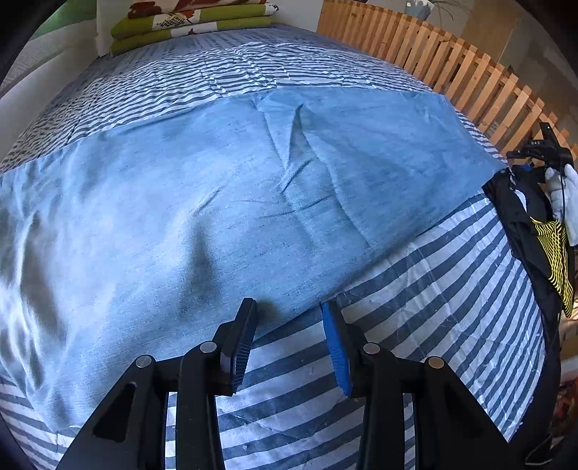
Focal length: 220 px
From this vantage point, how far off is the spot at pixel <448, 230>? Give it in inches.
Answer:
7.7 in
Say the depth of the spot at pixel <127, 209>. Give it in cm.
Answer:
14.3 cm
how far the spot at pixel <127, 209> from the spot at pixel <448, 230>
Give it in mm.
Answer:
300 mm
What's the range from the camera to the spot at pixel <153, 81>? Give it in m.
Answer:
0.288 m
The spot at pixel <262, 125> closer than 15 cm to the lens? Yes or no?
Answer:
no
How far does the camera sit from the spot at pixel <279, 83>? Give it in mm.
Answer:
298 mm
